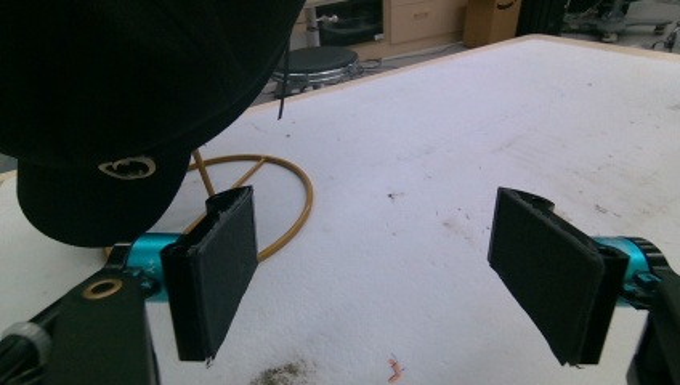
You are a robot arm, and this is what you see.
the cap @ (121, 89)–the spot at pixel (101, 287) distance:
90 mm.
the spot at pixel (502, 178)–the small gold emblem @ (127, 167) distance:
261 mm.
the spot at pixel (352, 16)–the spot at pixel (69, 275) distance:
2765 mm.
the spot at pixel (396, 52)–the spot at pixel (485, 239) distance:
2998 mm.
